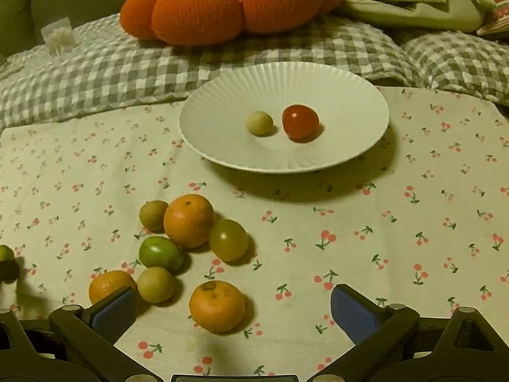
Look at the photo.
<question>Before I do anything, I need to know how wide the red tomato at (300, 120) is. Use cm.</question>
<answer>3.8</answer>
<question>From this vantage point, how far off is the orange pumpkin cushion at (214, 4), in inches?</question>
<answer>13.8</answer>
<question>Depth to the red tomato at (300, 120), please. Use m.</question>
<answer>0.308</answer>
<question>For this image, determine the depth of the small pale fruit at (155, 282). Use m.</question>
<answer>0.218</answer>
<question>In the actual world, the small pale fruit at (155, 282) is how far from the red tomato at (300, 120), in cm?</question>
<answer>20.8</answer>
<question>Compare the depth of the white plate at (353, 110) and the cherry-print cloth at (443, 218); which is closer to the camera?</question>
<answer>cherry-print cloth</answer>
